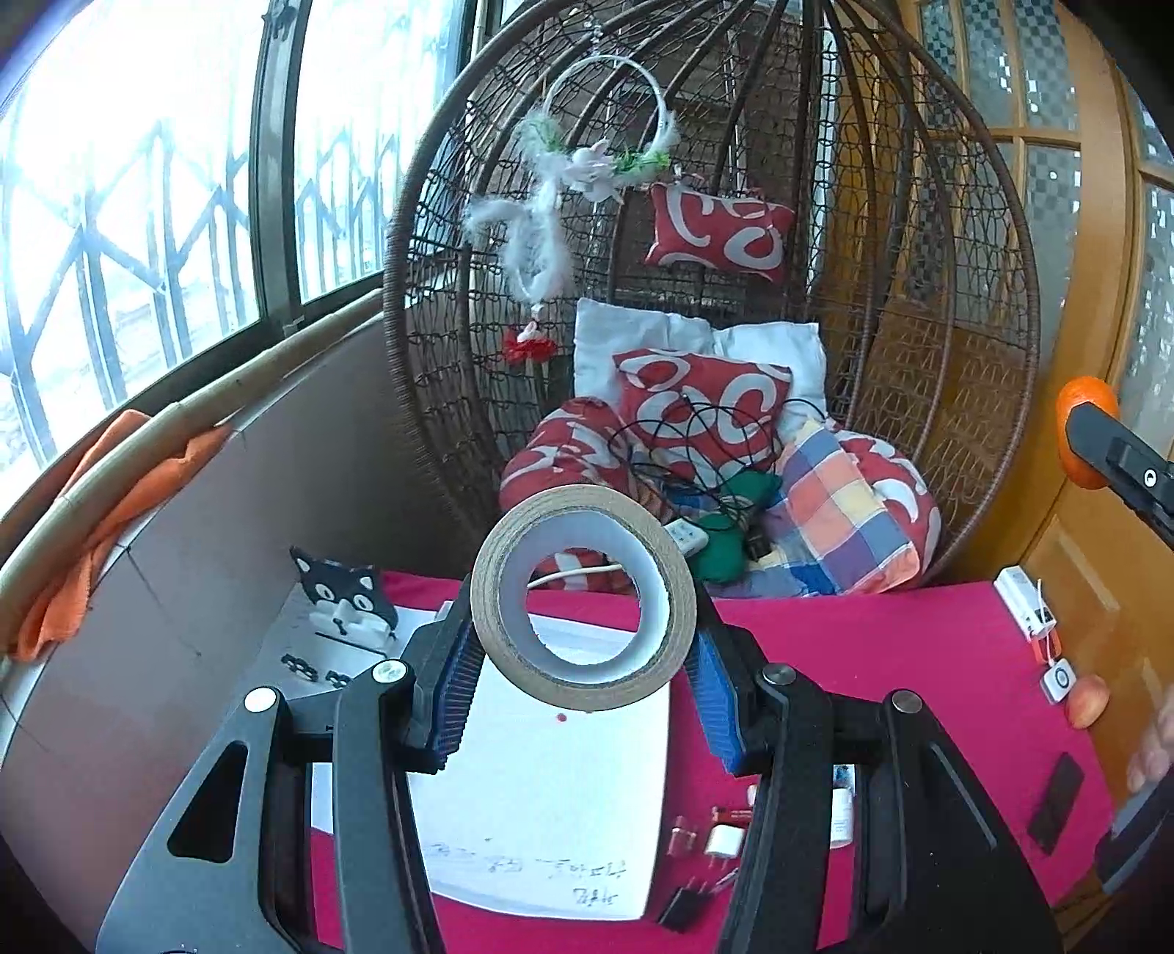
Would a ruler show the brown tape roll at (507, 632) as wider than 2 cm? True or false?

true

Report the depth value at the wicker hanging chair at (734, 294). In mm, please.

about 956 mm

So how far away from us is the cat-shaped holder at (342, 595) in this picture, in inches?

about 16.8 in

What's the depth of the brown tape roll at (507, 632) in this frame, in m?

about 0.089 m

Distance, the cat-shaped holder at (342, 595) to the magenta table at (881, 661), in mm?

about 656 mm

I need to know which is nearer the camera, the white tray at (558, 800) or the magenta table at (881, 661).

the white tray

